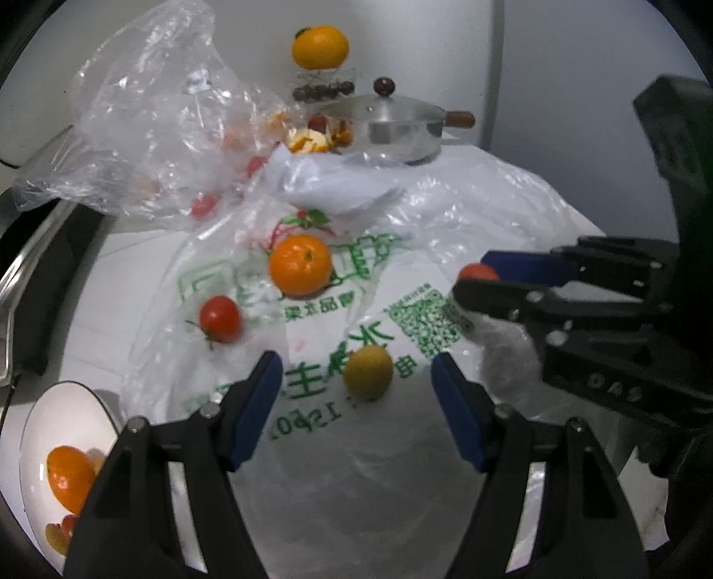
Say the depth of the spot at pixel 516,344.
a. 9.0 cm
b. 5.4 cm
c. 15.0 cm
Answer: c
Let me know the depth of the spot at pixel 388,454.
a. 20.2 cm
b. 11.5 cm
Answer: b
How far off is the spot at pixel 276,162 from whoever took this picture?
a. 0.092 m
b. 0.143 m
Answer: b
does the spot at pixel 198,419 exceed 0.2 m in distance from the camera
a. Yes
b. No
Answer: b
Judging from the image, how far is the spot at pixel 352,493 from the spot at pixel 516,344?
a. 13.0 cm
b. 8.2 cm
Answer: a
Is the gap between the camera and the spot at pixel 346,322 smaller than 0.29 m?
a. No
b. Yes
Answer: b
